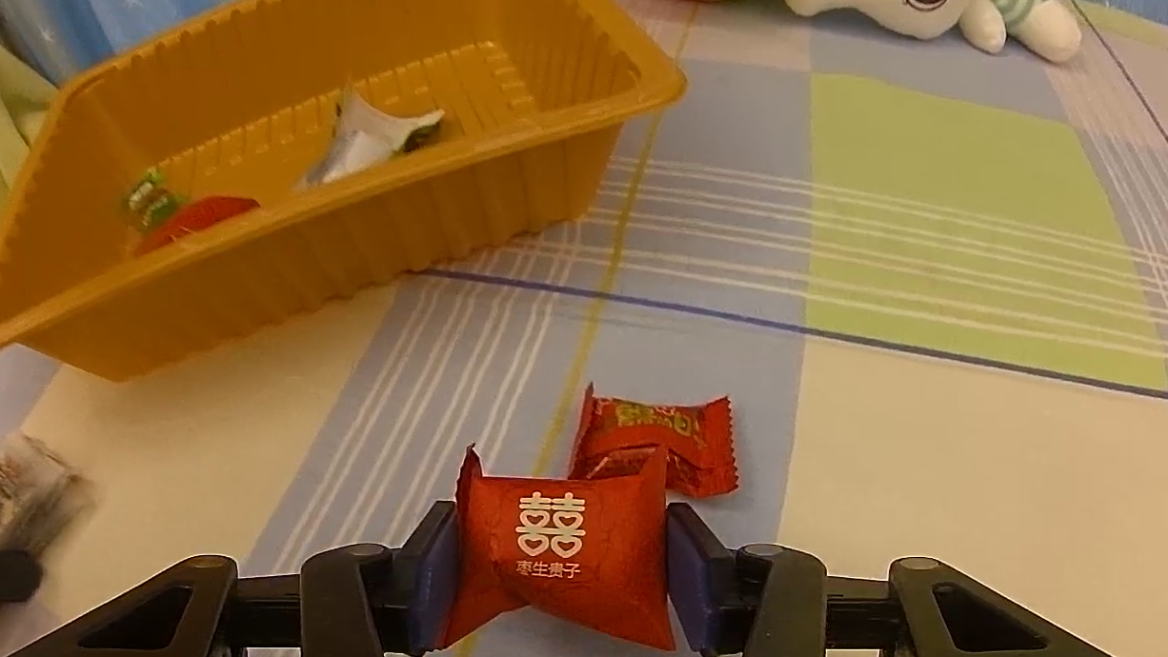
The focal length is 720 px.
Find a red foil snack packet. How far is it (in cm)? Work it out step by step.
Position in the image: (618, 430)
Edges: (576, 434), (734, 450)
Apparent span = sqrt((734 - 576)^2 + (450 - 434)^2) = 159 px
Real span: about 4.4 cm
Depth = focal length * real span / apparent span = 720 * 4.4 / 159 = 19.9 cm
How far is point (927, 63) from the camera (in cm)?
33.6
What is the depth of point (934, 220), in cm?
25.7
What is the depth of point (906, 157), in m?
0.284
